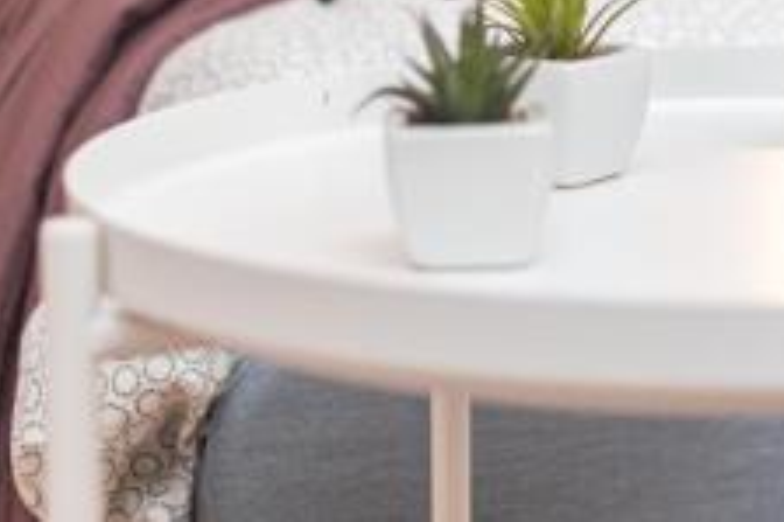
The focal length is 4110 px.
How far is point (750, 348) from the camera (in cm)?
137.2
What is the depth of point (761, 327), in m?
1.371
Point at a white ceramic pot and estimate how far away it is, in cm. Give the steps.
Location: (470, 190)
Edge pixels: (390, 190), (551, 194)
Size in pixels = √((551 − 390)² + (194 − 190)²) = 161 px
True size ≈ 5.8 cm
Distance = focal length × true size ÷ size in pixels = 4110 × 5.8 ÷ 161 = 148.1 cm
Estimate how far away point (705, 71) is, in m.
1.870
